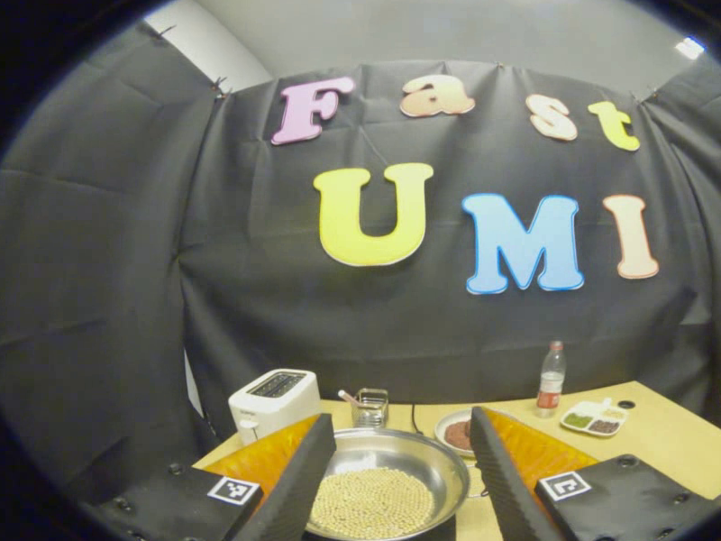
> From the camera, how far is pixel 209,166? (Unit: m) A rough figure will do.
0.94 meters.
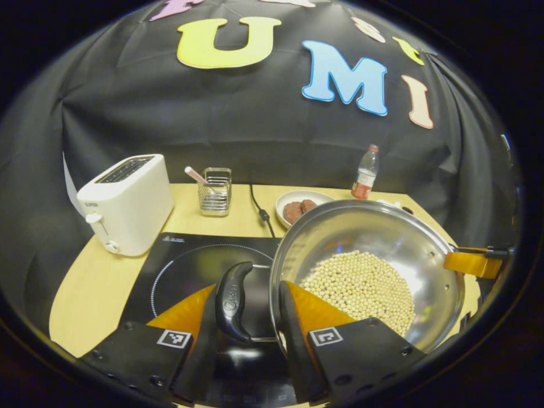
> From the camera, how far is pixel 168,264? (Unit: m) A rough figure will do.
0.24 meters.
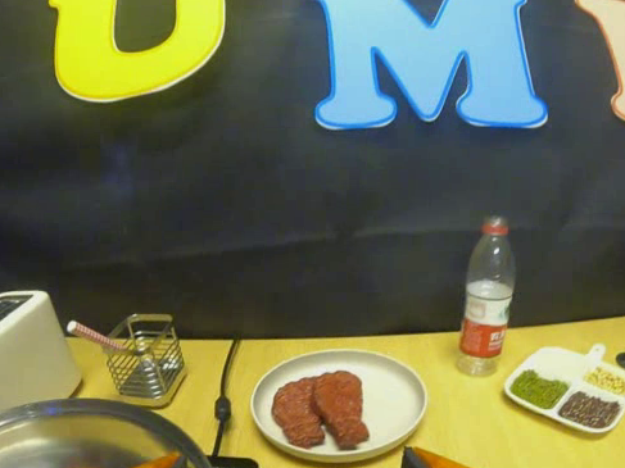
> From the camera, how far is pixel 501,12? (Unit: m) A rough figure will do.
0.51 meters.
